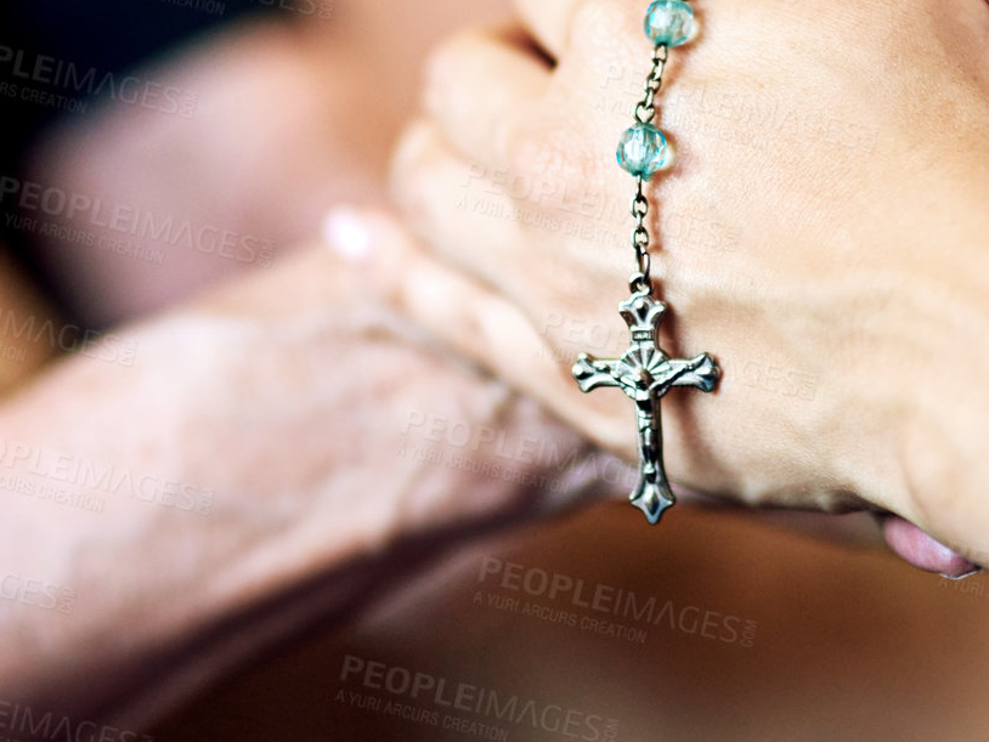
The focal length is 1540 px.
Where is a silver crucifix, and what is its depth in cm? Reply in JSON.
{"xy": [646, 391], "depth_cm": 23.0}
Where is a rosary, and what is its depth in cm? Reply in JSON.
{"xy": [653, 158], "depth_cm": 22.4}
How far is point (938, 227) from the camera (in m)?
0.203
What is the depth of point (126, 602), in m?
0.262
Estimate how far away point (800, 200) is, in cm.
21.6
